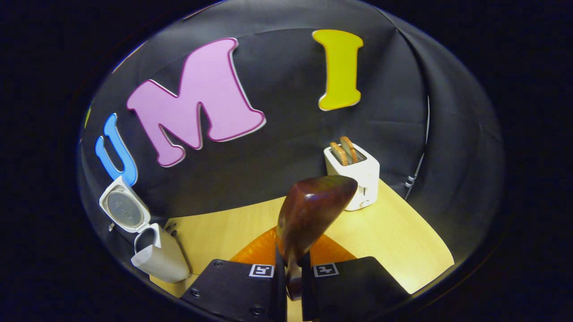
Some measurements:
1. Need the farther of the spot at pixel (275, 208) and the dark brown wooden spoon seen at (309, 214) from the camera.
The spot at pixel (275, 208).
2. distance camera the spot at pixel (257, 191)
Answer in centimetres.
~52.3 cm.
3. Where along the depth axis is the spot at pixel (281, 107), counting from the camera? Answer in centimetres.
~34.2 cm.
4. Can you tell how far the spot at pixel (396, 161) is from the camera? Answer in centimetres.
~48.6 cm.
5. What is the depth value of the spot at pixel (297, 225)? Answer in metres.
~0.062 m.
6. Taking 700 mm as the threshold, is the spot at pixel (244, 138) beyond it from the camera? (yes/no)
No.
